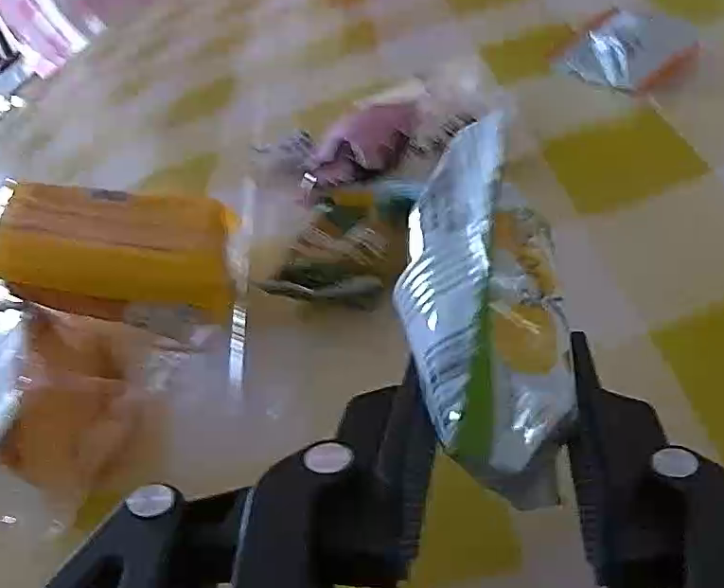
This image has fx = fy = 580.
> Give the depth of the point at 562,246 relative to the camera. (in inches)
Somewhere near 7.7 in.
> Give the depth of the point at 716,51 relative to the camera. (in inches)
Somewhere near 9.3 in.
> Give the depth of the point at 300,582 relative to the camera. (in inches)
Somewhere near 2.4 in.
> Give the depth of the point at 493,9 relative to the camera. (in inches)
Somewhere near 13.7 in.
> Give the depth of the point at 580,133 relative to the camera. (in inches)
Somewhere near 9.2 in.
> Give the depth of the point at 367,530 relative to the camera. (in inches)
Somewhere near 2.9 in.
